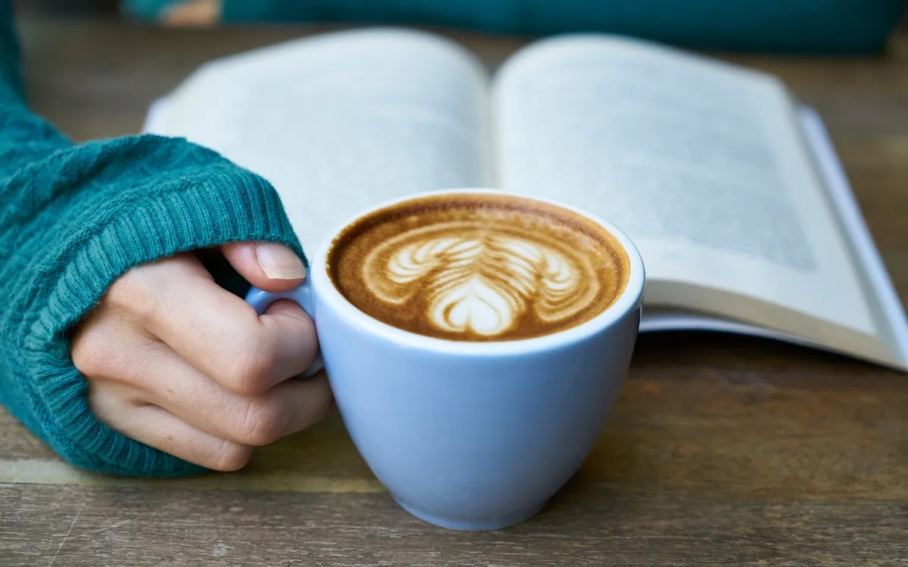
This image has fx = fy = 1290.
- In the real world, how long is the cup rim, in metres?
- Probably 0.090 meters.
- In this picture, how far from the camera is the cup rim, in metres?
- Maybe 0.343 meters.
